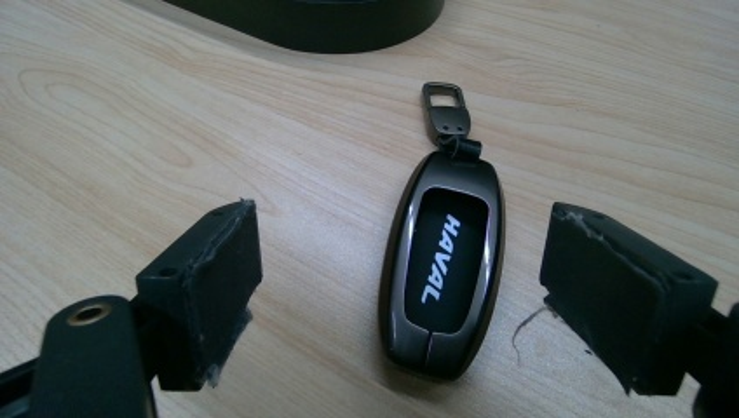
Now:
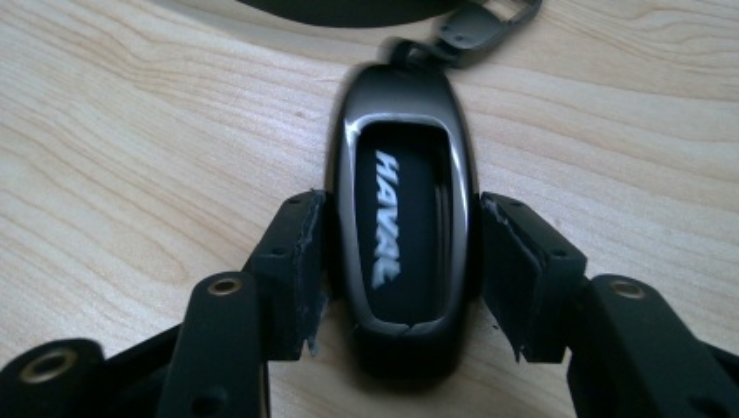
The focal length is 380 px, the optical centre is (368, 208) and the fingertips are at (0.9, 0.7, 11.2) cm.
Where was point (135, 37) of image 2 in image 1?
[184, 48]
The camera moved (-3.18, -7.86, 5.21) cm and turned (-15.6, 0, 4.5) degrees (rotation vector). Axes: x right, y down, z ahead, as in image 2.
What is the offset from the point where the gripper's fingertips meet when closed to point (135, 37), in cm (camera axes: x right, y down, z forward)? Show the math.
Match in image 1: (184, 48)
Lens distortion: small
With the camera's turn undone = (184, 48) rotated by (15.6, 0, -4.5) degrees = (134, -74)
Shift in y = -74 - 37 = -111 px
Pixels from centre = -74 - 208 = -282 px
Depth = (focal length * move down - pixels from centre * move ahead) / shift = (380 * (-7.86) - (-282) * 5.21) / (-111) = (-2986.8 - (-1469.22)) / (-111) = -1517.58 / (-111) = 13.7 cm
Right of the camera = (x - centre x) * depth / focal length = (135 - 368) * 13.7 / 380 = -8.4 cm
Down from the camera = (y - centre y) * depth / focal length = (37 - 208) * 13.7 / 380 = -6.2 cm
Offset = (right, down, depth) - fingertips = (-8.4, -6.2, 13.7) - (0.9, 0.7, 11.2) = (-9.3, -6.9, 2.5) cm
Between the fingers? no
